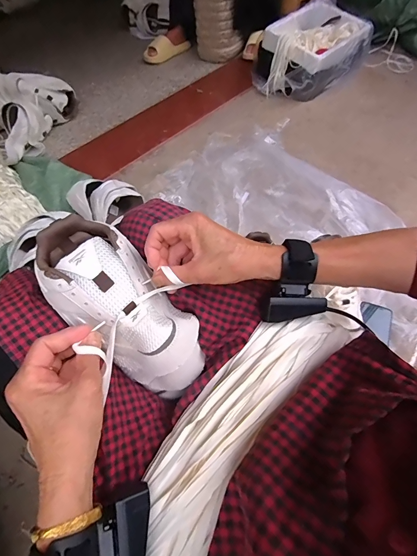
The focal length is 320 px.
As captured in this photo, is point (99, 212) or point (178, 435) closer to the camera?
point (178, 435)

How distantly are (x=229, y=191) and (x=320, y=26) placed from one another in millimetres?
802

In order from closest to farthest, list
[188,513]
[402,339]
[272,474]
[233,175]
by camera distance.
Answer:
[272,474], [188,513], [402,339], [233,175]

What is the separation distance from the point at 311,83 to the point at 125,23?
43.45 inches

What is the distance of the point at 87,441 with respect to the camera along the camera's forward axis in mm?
264

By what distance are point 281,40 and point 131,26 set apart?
88.0 centimetres

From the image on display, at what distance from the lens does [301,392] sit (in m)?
0.30

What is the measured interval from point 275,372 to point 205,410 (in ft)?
0.27

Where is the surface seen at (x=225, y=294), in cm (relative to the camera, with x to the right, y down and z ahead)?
(2.0, 1.9, 39.0)

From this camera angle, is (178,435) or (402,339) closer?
(178,435)

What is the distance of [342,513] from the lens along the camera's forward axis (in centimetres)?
20.1

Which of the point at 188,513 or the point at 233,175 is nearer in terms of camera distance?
the point at 188,513

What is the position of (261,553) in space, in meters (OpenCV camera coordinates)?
(0.031, 0.165, 0.206)

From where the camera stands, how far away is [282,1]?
1200 mm

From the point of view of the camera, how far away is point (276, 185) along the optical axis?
0.95 m

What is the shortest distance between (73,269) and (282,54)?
112.8 cm

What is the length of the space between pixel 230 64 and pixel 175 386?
52.02 inches

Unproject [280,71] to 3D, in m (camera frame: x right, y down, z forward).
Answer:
(0.252, -0.731, 1.111)

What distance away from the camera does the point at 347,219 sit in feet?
2.82

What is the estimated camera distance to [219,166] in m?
0.94

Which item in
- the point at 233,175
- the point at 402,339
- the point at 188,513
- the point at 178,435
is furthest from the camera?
the point at 233,175

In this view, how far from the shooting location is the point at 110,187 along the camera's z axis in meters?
0.81

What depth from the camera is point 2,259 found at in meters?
0.78
